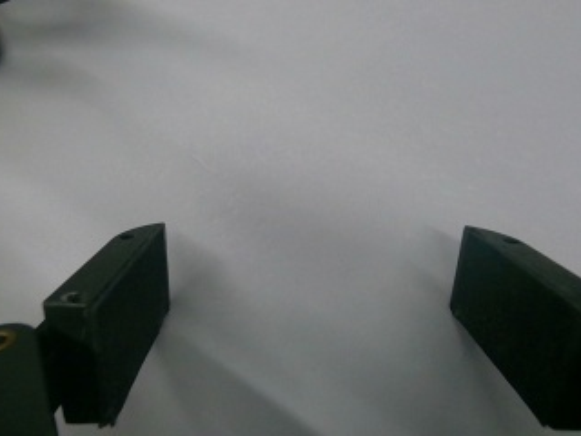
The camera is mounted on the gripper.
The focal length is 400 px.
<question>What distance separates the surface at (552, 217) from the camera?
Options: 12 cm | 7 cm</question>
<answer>12 cm</answer>
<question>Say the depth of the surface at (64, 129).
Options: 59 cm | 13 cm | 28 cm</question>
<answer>13 cm</answer>
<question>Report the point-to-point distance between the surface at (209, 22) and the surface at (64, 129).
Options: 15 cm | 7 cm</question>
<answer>7 cm</answer>
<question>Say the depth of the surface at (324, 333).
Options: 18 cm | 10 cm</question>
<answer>10 cm</answer>
